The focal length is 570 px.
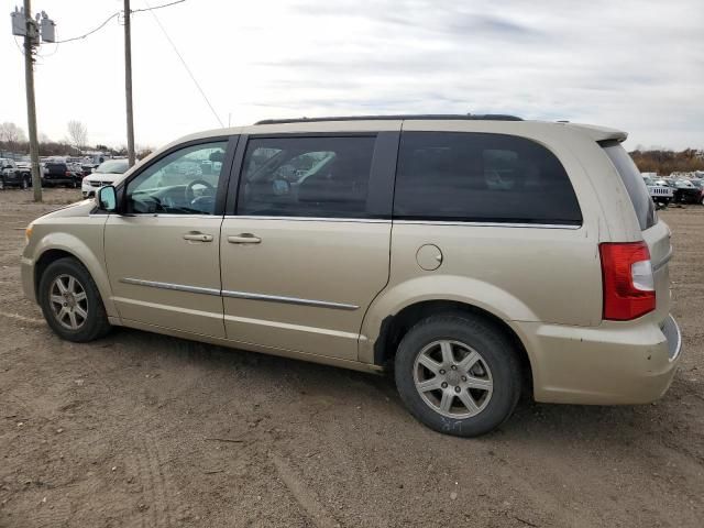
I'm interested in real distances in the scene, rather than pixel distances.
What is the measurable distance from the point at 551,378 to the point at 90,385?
3.00 m

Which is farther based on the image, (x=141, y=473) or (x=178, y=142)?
(x=178, y=142)

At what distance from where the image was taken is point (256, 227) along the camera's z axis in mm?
3699

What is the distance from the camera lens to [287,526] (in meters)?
2.54

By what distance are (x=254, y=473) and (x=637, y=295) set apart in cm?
212

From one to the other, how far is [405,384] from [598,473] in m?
1.12

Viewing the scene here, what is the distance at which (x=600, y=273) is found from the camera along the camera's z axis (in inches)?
111

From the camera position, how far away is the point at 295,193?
367cm

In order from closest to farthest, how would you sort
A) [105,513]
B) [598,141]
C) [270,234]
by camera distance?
[105,513] → [598,141] → [270,234]

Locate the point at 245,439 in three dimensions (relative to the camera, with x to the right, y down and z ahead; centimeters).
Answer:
(-61, 100, 327)

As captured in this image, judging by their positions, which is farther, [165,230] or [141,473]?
[165,230]

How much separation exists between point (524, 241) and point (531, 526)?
1.36 metres

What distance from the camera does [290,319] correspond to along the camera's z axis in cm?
367

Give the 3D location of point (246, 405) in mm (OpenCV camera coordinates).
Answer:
(-677, 911, 3693)

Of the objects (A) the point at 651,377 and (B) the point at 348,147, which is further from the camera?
(B) the point at 348,147

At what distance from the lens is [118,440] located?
322cm

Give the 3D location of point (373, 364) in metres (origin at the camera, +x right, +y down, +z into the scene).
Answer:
(0.13, 0.62, 3.52)

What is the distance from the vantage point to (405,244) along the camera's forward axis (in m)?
3.24

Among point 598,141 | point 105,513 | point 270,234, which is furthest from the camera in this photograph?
point 270,234

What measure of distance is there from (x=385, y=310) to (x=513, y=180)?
102 centimetres

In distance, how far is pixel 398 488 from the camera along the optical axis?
2820mm

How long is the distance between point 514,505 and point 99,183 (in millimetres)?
18246

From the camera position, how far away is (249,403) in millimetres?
3725
